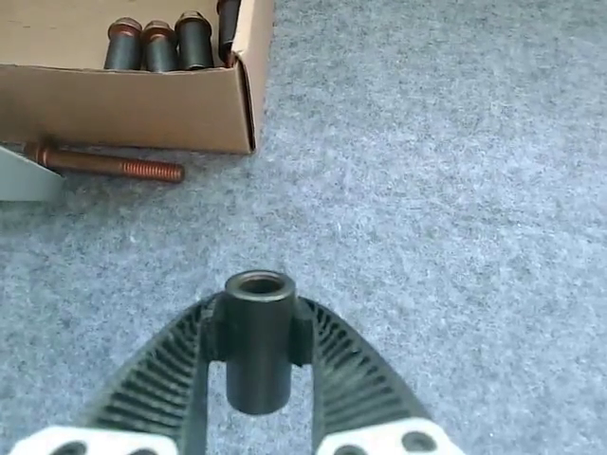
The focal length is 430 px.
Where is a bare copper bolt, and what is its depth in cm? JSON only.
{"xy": [104, 164], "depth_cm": 20.9}
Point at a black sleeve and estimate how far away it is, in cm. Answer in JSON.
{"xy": [257, 364], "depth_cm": 11.4}
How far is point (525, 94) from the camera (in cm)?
23.2
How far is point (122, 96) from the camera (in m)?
0.176
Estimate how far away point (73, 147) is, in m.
0.215
